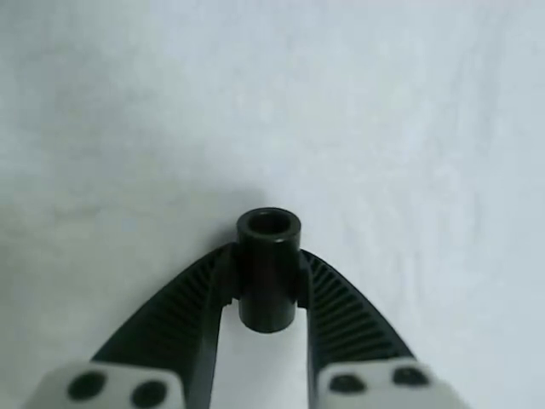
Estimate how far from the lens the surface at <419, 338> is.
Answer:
13.1 centimetres.
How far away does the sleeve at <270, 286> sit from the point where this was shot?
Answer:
11.3 centimetres.
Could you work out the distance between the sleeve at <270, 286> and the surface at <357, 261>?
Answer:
3.2 centimetres.
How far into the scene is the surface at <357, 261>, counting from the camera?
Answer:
12.7 centimetres.
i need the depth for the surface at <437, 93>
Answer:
12.3 centimetres.
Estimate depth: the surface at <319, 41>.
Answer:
12.0 centimetres.
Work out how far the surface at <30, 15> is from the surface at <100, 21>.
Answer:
2.1 centimetres.
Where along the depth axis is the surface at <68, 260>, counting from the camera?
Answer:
12.3 centimetres.
